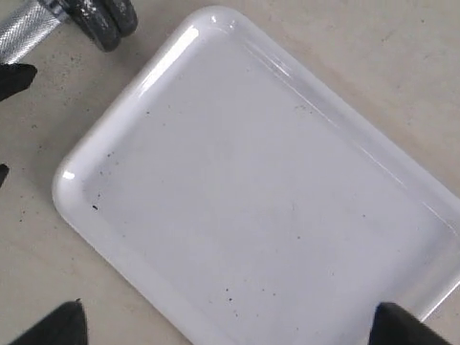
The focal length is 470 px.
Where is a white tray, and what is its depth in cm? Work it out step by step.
Location: (264, 215)
Opposite edges: (165, 315), (358, 114)
Apparent size = √((358 - 165)² + (315 - 114)²) = 279 px
Physical size ≈ 19.4 cm
Distance = focal length × physical size / apparent size = 470 × 19.4 / 279 = 32.7 cm
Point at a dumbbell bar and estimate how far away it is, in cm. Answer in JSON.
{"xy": [106, 21], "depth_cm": 28.3}
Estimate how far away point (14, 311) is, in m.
0.36
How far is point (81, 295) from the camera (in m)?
0.35
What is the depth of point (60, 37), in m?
0.35
